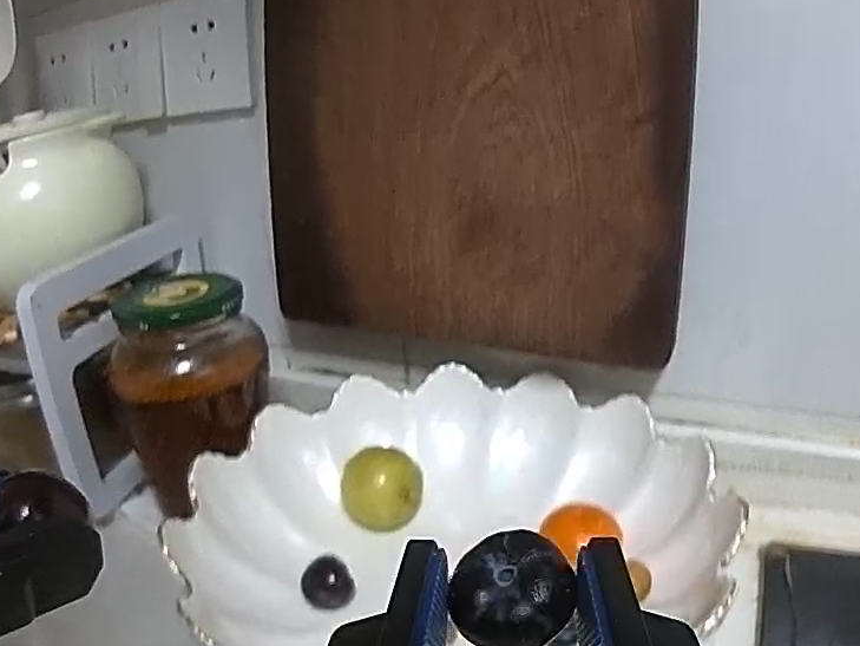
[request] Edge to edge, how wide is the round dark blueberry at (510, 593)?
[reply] It measures about 0.021 metres.
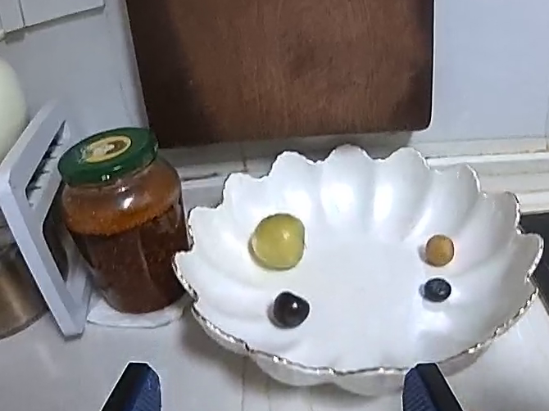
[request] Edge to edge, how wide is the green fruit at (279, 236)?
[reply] It measures about 0.047 metres.
